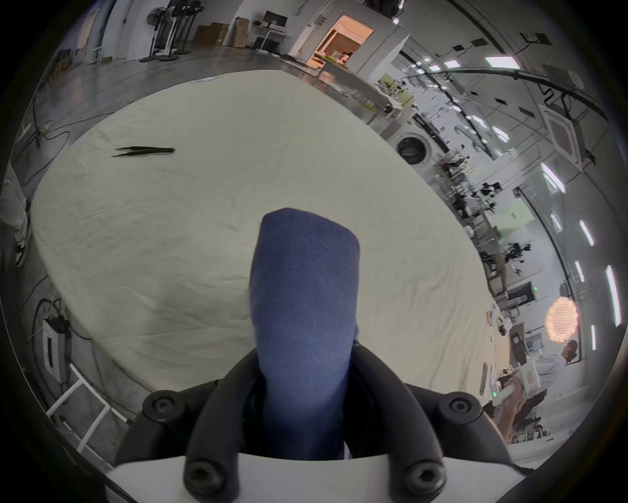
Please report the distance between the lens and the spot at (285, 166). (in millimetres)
It's roughly 333 millimetres from the lens.
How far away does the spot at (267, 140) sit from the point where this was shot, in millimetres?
341 millimetres.
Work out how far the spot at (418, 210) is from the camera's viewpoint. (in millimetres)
Somewhere near 605 millimetres.
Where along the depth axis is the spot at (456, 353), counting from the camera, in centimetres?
Looks like 40.6 centimetres.
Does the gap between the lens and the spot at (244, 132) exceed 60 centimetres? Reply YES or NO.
NO
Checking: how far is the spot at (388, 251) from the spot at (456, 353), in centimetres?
~42.2 centimetres
